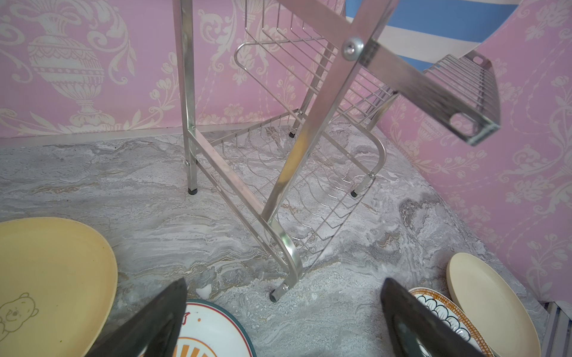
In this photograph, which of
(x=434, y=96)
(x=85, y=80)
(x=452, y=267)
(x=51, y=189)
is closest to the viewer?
(x=434, y=96)

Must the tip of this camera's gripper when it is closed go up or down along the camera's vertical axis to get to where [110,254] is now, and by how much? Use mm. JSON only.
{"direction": "down", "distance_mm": 47}

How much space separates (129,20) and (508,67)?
2.836 ft

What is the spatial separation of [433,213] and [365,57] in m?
0.651

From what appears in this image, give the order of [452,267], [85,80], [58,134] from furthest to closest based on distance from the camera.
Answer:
[452,267]
[58,134]
[85,80]

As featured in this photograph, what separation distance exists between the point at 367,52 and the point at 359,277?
1.292ft

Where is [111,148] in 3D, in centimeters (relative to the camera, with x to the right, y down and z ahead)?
(-32.6, -4.7, 37.9)

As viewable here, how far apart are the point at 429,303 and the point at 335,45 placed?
1.556ft

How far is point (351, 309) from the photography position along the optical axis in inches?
13.75

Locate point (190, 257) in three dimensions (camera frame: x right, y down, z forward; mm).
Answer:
(-146, 121, 316)

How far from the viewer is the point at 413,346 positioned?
0.079 meters

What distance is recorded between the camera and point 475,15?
22.4cm

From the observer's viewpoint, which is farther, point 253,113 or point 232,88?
point 253,113

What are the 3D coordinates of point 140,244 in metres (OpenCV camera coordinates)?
(-0.217, 0.099, 0.303)

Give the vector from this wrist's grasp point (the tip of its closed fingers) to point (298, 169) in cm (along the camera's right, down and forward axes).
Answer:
(1.3, -5.5, 7.0)

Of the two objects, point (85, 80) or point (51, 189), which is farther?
point (85, 80)

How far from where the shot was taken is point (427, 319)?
0.069 metres

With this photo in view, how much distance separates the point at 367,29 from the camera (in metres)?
0.091

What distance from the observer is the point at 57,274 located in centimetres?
25.0

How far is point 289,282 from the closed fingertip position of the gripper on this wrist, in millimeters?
169

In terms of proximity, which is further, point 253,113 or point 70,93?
point 253,113

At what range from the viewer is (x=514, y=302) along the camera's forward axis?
0.476 metres

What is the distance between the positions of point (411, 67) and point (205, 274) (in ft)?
1.114

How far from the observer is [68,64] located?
0.314 m

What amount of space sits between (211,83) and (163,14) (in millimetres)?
136

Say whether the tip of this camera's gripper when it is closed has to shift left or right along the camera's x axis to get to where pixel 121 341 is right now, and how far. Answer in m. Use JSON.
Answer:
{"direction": "left", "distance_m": 0.047}

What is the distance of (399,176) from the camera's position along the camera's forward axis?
0.642 m
